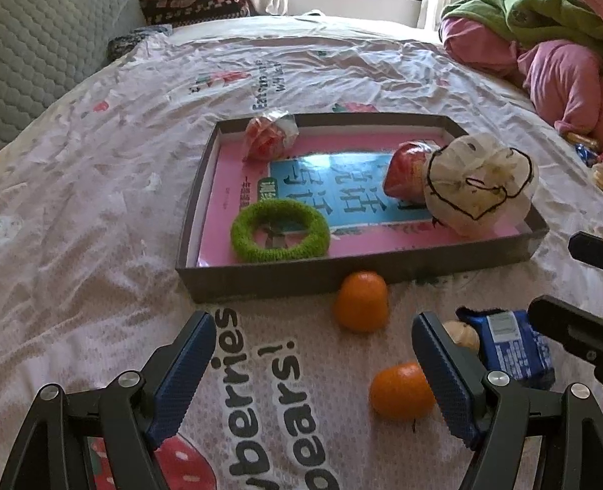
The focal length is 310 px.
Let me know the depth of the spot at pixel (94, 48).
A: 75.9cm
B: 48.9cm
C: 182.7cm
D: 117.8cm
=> A
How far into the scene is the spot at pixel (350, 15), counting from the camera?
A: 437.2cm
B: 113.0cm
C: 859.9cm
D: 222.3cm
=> D
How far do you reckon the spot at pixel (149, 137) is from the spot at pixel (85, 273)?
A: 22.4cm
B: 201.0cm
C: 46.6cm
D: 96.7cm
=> A
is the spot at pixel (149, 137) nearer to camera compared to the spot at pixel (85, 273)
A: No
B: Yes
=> A
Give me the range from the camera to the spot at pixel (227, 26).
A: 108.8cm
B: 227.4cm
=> A
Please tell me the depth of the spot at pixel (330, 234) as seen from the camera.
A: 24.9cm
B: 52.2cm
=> A
